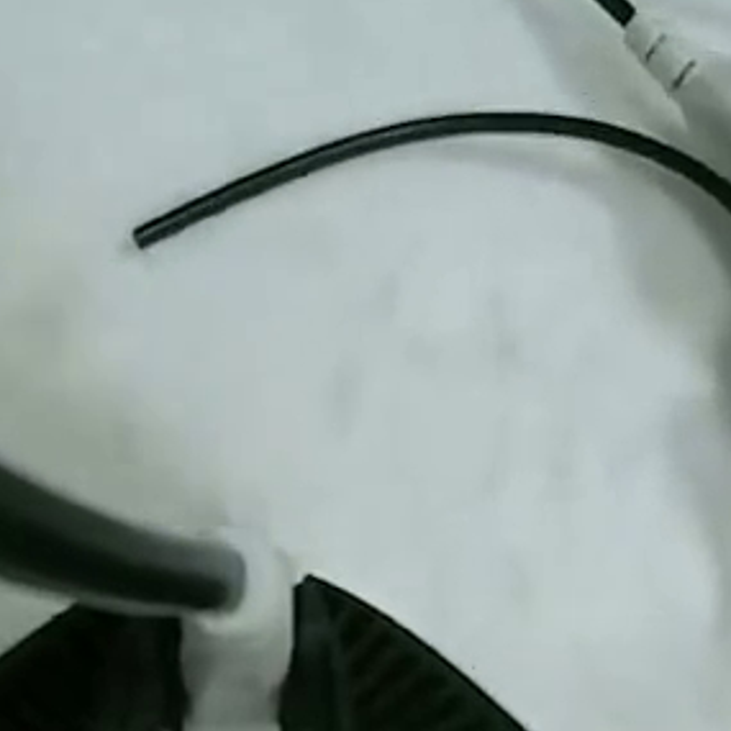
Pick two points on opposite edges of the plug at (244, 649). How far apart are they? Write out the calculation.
Physical size ≈ 1.2 cm
Opposite edges: (180, 643), (290, 654)
Size in pixels = √((290 - 180)² + (654 - 643)²) = 111 px
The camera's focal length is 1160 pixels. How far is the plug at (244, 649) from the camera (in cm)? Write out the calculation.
Depth = focal length · physical size / size in pixels = 1160 · 1.2 / 111 = 12.5 cm
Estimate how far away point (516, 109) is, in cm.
21.0
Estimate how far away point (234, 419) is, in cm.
18.9
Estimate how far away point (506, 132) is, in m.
0.206
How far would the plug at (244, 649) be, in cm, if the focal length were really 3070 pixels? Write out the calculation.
Depth = focal length · physical size / size in pixels = 3070 · 1.2 / 111 = 33.2 cm
